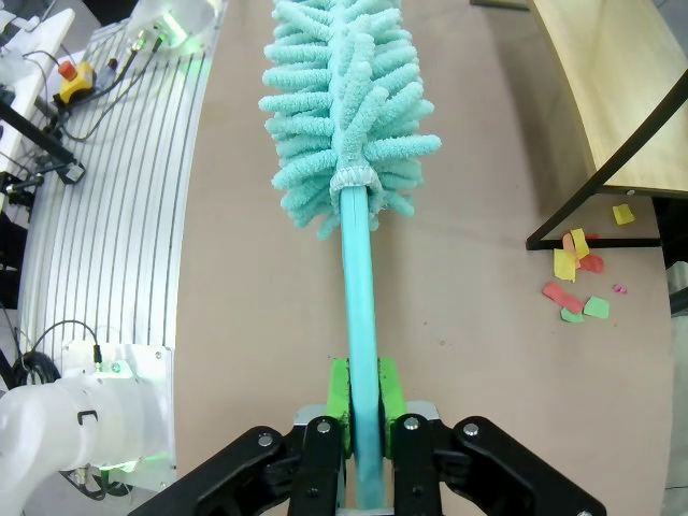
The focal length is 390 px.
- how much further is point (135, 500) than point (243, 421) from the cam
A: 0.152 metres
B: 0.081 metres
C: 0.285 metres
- A: 0.152 metres
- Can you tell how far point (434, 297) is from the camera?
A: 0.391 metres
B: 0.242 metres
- A: 0.391 metres
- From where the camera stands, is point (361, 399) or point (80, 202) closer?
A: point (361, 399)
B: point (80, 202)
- A: point (361, 399)
